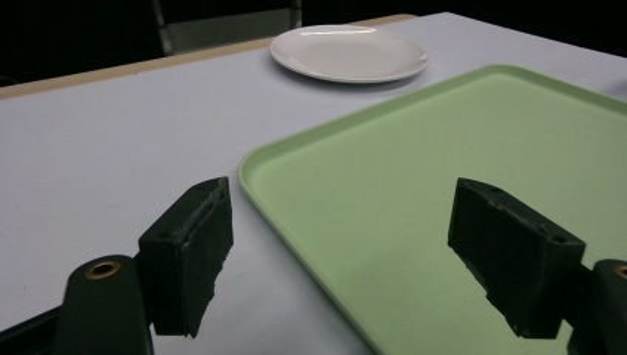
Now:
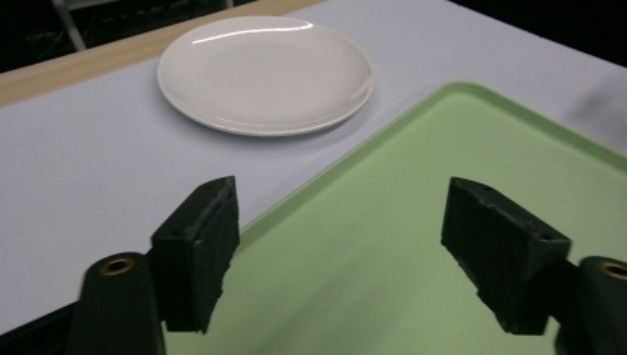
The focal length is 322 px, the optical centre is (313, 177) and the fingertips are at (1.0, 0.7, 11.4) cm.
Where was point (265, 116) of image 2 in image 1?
[345, 76]
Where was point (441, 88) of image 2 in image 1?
[484, 65]
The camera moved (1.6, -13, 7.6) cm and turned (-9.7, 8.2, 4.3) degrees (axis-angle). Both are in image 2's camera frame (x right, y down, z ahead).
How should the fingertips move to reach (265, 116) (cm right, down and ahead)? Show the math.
Match in image 1: (345, 76)
Lens distortion: small
With the camera's turn undone = (345, 76) rotated by (9.7, -8.2, -4.3) degrees = (289, 12)
Disparity in y = 12 − 116 = -104 px
Pixels from centre = 12 − 177 = -165 px
Depth = (focal length × move down − pixels from centre × move ahead) / disparity = (322 × (-13) − (-165) × 7.6) / (-104) = (-4186 − (-1254)) / (-104) = -2932 / (-104) = 28.2 cm
Right of the camera = (x − centre x) × depth / focal length = (265 − 313) × 28.2 / 322 = -4.2 cm
Down from the camera = (y − centre y) × depth / focal length = (116 − 177) × 28.2 / 322 = -5.3 cm
From the fingertips = (right, down, depth) − fingertips = (-4.2, -5.3, 28.2) − (1.0, 0.7, 11.4) = (-5.2, -6.0, 16.8) cm
Would closing now pinch that exact spot? no
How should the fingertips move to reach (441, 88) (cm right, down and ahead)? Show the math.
Match in image 1: (484, 65)
Lens distortion: small
With the camera's turn undone = (484, 65) rotated by (9.7, -8.2, -4.3) degrees = (429, -2)
Disparity in y = -2 − 88 = -90 px
Pixels from centre = -2 − 177 = -179 px
Depth = (focal length × move down − pixels from centre × move ahead) / disparity = (322 × (-13) − (-179) × 7.6) / (-90) = (-4186 − (-1360.4)) / (-90) = -2825.6 / (-90) = 31.4 cm
Right of the camera = (x − centre x) × depth / focal length = (441 − 313) × 31.4 / 322 = 12.5 cm
Down from the camera = (y − centre y) × depth / focal length = (88 − 177) × 31.4 / 322 = -8.7 cm
From the fingertips = (right, down, depth) − fingertips = (12.5, -8.7, 31.4) − (1.0, 0.7, 11.4) = (11.5, -9.4, 20.0) cm
Would closing now pinch that exact spot? no
